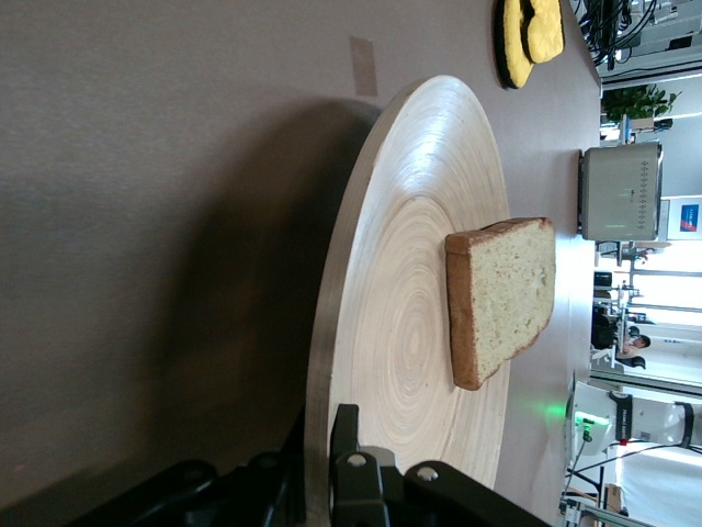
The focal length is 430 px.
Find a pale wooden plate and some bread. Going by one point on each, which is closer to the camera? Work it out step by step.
Pale wooden plate: at (428, 181), depth ≈ 24.0 cm
Bread: at (500, 266), depth ≈ 30.3 cm
Depths: 24.0 < 30.3
Closer to the camera: pale wooden plate
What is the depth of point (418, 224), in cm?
24.4
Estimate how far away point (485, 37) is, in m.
0.41
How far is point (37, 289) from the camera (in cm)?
10.7
